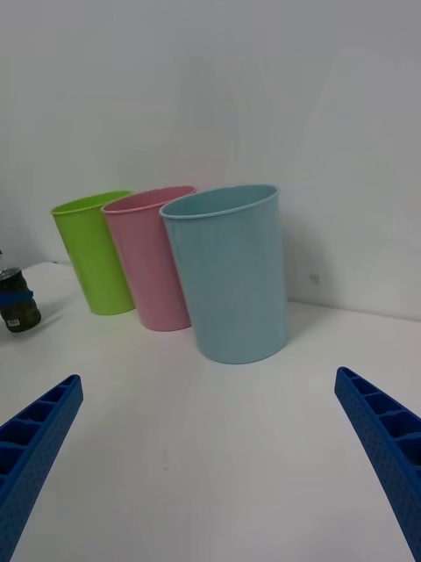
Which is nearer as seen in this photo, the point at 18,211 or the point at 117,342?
the point at 117,342

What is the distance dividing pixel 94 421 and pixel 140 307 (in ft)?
0.718

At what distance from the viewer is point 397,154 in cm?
43.2

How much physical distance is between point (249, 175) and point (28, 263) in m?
0.909

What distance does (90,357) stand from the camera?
58.5cm

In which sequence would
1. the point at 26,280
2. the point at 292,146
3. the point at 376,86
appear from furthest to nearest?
the point at 26,280, the point at 292,146, the point at 376,86

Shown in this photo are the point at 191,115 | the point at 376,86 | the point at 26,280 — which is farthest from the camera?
the point at 26,280

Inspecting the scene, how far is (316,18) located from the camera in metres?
0.418

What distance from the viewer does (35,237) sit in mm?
1080

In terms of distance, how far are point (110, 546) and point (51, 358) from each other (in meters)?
0.373

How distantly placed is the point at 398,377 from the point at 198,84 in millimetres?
509

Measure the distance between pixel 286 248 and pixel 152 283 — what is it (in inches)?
9.20

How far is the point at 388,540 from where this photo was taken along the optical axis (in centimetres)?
26.5

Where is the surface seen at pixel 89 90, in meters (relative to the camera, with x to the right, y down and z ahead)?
(-0.237, -0.387, 0.685)

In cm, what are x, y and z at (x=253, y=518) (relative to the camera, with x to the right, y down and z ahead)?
(4.0, 20.6, 29.9)

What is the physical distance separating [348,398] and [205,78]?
54.1 centimetres

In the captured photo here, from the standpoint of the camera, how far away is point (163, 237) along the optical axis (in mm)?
516

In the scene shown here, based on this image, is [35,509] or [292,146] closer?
[35,509]

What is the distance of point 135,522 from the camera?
1.046 ft

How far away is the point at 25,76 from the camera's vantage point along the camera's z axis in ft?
2.548

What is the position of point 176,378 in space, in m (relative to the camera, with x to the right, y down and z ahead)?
(-0.043, 0.136, 0.492)

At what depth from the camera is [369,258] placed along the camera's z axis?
509mm

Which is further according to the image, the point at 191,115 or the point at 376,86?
the point at 191,115
